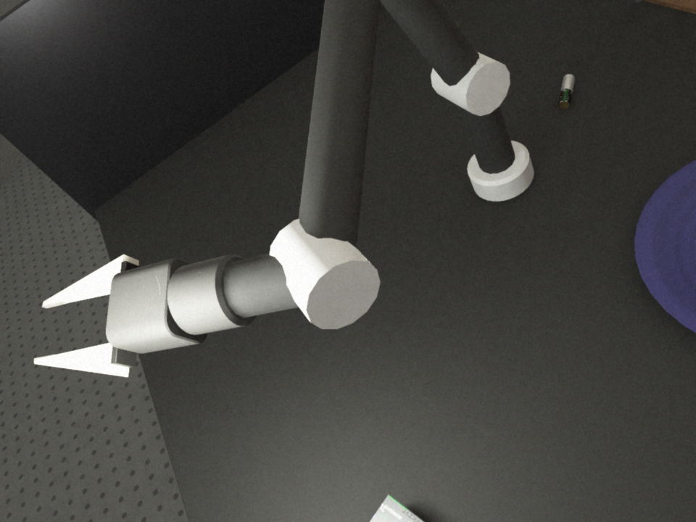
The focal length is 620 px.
[request] Work out how far the battery seen at (566, 91) is from the camera's viewpoint. [centimeters] Answer in a sentence.
[reply] The camera's distance to the battery seen at (566, 91) comes out to 78.4 cm.
[request] which one is more distant the point at (641, 223) or the point at (107, 355)
Answer in a sentence.
[reply] Seen from the camera, of the point at (641, 223) and the point at (107, 355) the further one is the point at (641, 223).
[request] dist the point at (478, 274) to the battery seen at (566, 91), in centimeters? Answer in a sentence.
[reply] distance from the point at (478, 274) to the battery seen at (566, 91) is roughly 27.8 cm
[request] Find the distance between the point at (130, 405) and the camera. [centimeters] Answer in a sentence.
[reply] Relative to the camera, the point at (130, 405) sits at a depth of 203.1 cm.
[request] So how far away from us is the point at (478, 274) in this picture, in centimeters? Answer in a sentence.
[reply] The camera sees the point at (478, 274) at a depth of 69.2 cm.
[request] How far from the camera would you say the point at (502, 183) is, in centimeters? Answer in a sentence.
[reply] The point at (502, 183) sits 71.3 cm from the camera.
